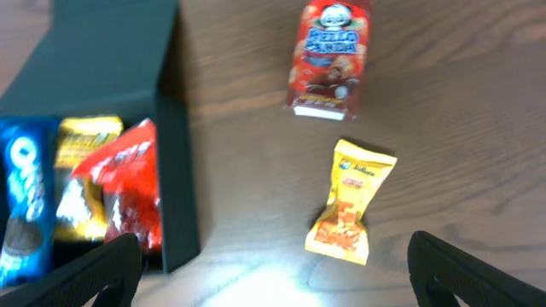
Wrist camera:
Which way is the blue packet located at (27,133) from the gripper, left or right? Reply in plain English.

Aligning the TCP with the blue packet located at (27,133) requires a shift to the left.

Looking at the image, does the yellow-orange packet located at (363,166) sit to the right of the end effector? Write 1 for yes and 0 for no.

1

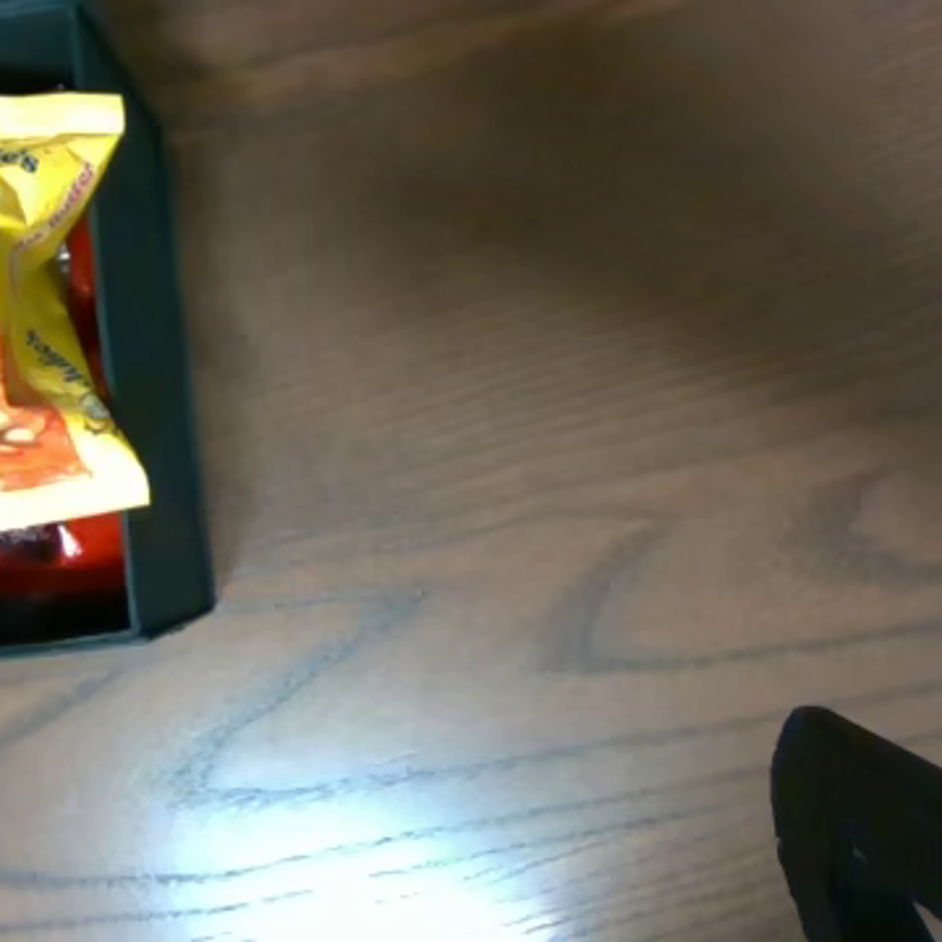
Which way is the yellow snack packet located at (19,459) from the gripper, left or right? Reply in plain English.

Aligning the TCP with the yellow snack packet located at (19,459) requires a shift to the left.

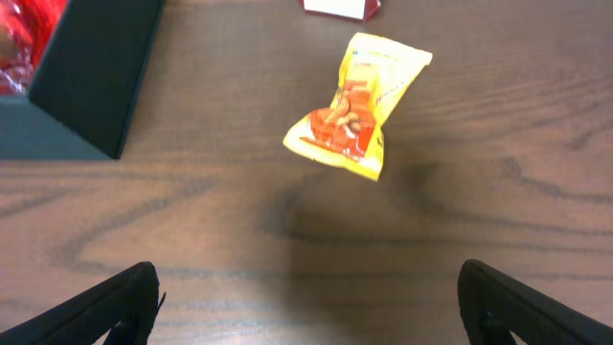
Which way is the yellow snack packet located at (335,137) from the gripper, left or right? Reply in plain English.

Aligning the TCP with the yellow snack packet requires a shift to the right.

